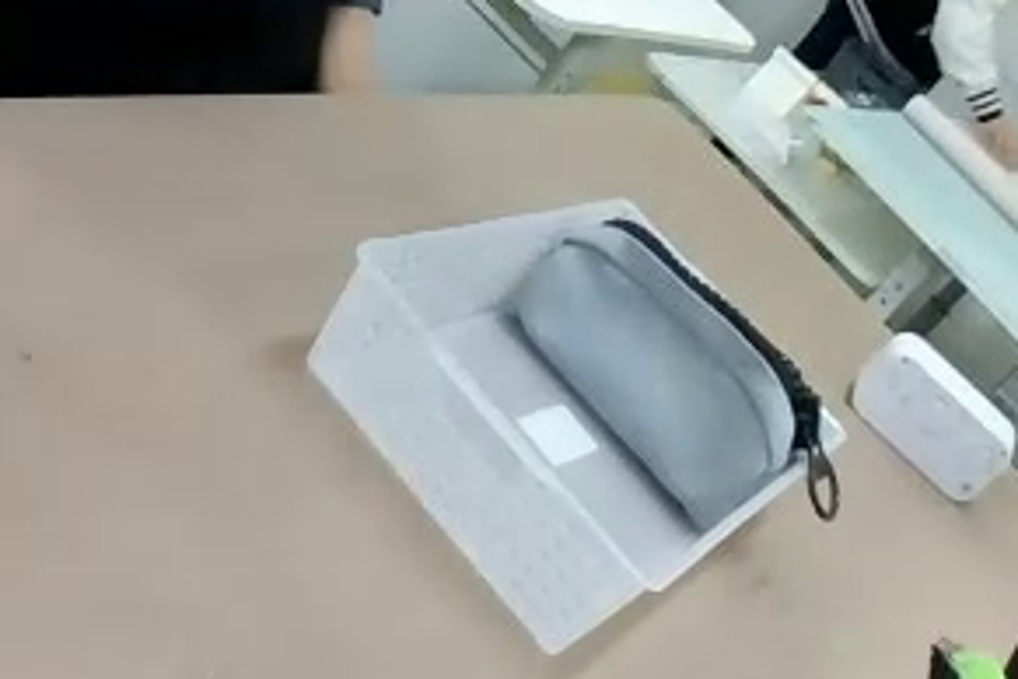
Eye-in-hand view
> How long would the grey pouch be if I held it up to a ruler, in centimetres? No need to be exact.
19
> Find the distance between the grey pouch at column 669, row 365 and the white basket at column 421, row 348. In centimetres, please. No need to be exact.
20
> Please work out how wide the grey pouch is. In centimetres, please. No need to be exact.
10
> Estimate depth: the white basket. In centimetres, please. No need to be exact.
58
